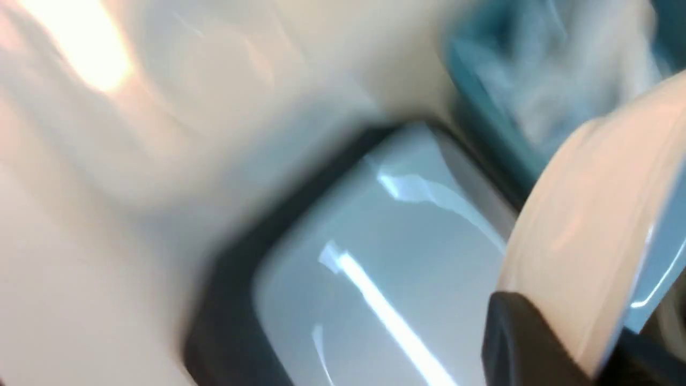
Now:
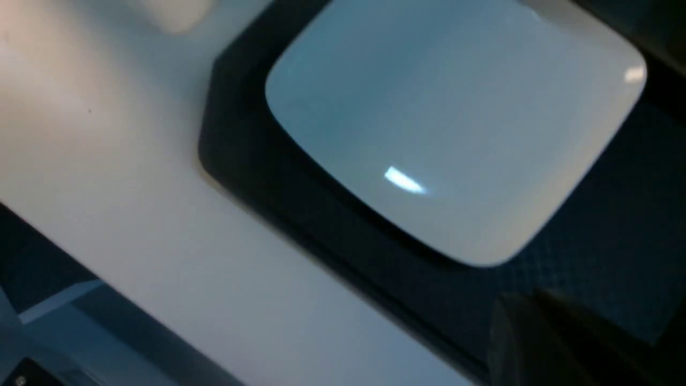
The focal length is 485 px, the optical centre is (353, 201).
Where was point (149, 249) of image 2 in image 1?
out of view
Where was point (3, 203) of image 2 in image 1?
out of view
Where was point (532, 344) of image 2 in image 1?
on the gripper
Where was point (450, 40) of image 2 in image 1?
[435, 235]
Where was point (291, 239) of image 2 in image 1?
out of view
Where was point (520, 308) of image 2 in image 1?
on the gripper
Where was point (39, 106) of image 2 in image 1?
[16, 226]
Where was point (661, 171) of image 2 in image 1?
out of view
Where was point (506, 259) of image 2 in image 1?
out of view
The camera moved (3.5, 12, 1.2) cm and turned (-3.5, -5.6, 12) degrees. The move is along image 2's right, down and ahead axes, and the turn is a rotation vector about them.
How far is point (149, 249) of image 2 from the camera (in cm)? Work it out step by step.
Match in image 1: out of view, so can't triangulate
Estimated depth ≈ 36.7 cm
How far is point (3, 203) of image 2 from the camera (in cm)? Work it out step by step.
Match in image 1: out of view, so can't triangulate
Estimated depth ≈ 37.0 cm
